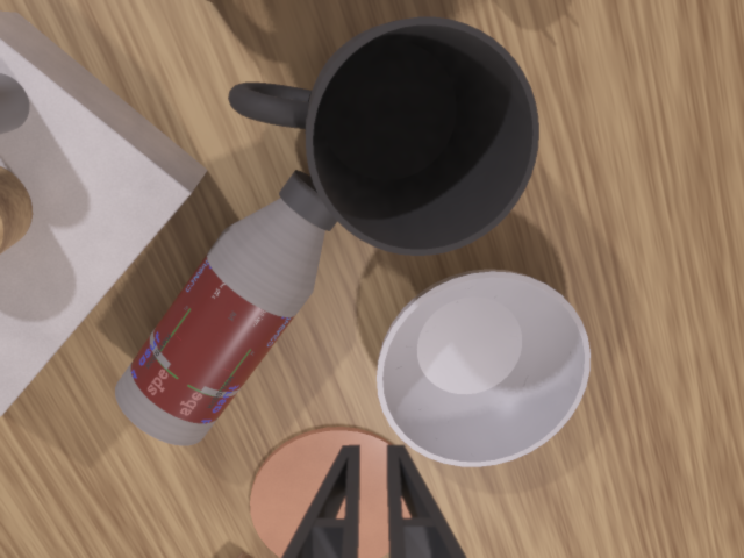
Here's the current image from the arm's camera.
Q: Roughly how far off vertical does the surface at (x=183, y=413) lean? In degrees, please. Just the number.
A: 77
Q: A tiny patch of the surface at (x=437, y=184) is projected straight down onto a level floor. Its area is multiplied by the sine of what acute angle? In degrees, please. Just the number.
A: 5
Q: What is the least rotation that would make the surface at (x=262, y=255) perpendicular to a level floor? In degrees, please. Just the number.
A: 59
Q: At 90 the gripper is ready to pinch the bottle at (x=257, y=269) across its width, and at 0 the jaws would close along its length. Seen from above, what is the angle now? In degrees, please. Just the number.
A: 53
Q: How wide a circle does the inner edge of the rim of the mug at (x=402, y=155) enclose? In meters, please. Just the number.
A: 0.076
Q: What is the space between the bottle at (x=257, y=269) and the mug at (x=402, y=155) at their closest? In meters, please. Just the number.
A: 0.008
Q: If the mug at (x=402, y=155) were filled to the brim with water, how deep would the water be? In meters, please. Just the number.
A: 0.102
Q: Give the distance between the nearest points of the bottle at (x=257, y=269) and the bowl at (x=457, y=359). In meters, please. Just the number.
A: 0.042
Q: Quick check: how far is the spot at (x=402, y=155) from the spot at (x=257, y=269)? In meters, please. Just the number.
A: 0.094
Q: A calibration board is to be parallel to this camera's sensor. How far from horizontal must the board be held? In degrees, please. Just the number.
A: 20
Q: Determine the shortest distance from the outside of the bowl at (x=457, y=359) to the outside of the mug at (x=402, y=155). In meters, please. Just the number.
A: 0.042
